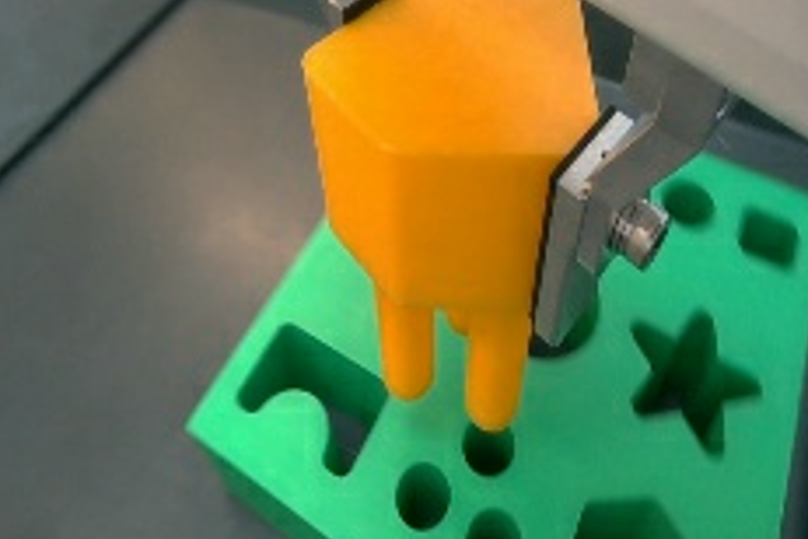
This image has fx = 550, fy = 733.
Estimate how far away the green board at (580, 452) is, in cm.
22.8
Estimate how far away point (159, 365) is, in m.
0.31
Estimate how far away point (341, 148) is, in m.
0.14
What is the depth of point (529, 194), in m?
0.12
